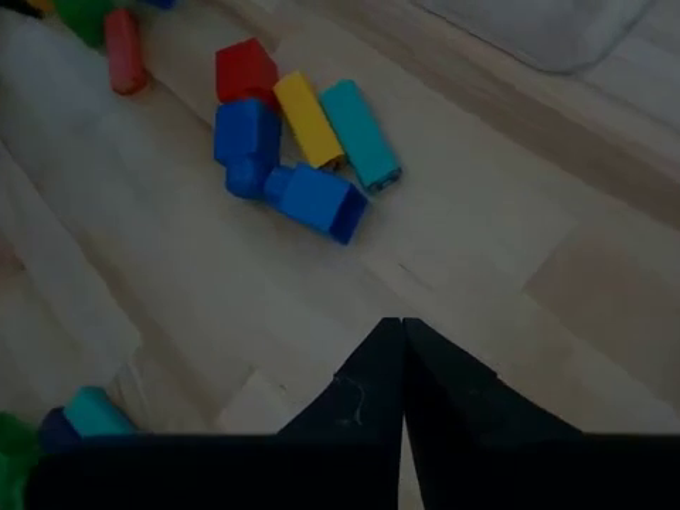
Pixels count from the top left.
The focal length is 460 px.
approx. length of the blue block at (x=316, y=197): 6 cm
the small yellow block at (x=303, y=112) width estimate: 2 cm
the red block at (x=247, y=68) vs the blue block at (x=316, y=197) closest: the blue block
the blue block at (x=316, y=197) est. width: 3 cm
estimated depth of the small yellow block at (x=303, y=112): 30 cm
